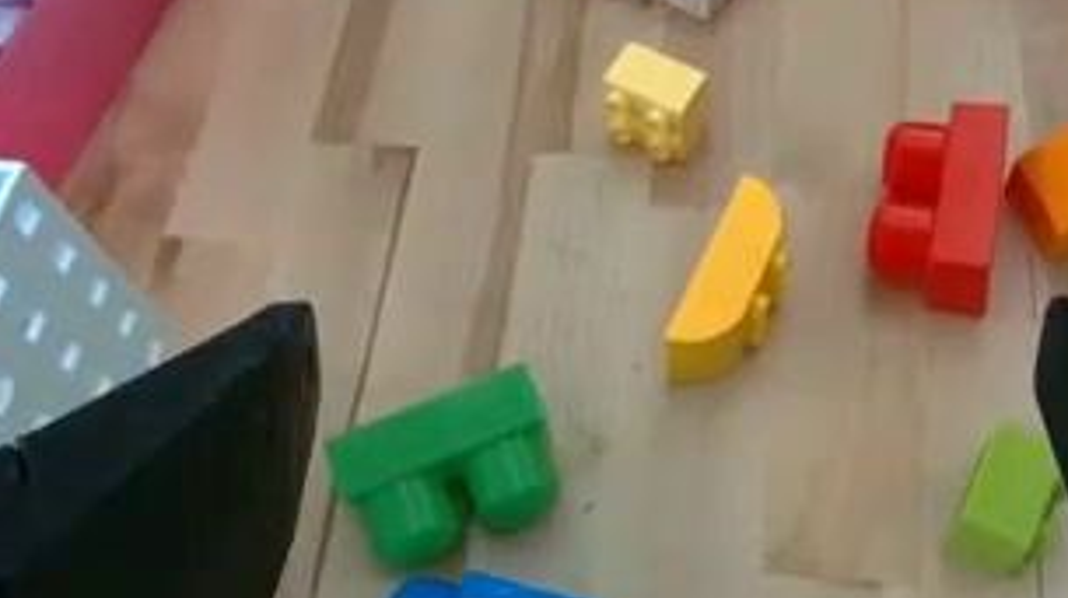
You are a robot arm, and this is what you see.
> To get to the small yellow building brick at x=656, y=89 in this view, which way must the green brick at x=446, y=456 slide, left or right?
right
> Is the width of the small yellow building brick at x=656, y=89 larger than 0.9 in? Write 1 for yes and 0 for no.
1
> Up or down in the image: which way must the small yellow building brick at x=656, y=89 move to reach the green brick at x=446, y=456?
down
